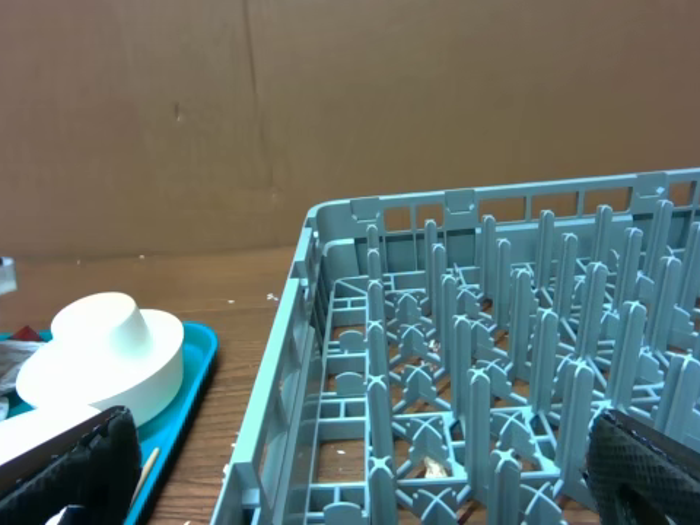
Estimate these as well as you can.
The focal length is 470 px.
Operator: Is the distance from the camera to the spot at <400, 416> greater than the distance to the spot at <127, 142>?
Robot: No.
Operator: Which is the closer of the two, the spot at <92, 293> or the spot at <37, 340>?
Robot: Looks like the spot at <37, 340>.
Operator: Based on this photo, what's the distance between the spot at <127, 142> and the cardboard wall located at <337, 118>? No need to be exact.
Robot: About 27 cm.
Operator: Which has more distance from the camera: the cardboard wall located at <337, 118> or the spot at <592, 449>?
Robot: The cardboard wall located at <337, 118> is further away.
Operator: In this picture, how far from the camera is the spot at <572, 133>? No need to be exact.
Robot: About 56 cm from the camera.
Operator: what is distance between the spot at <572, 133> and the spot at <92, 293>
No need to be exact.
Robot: Approximately 62 cm.
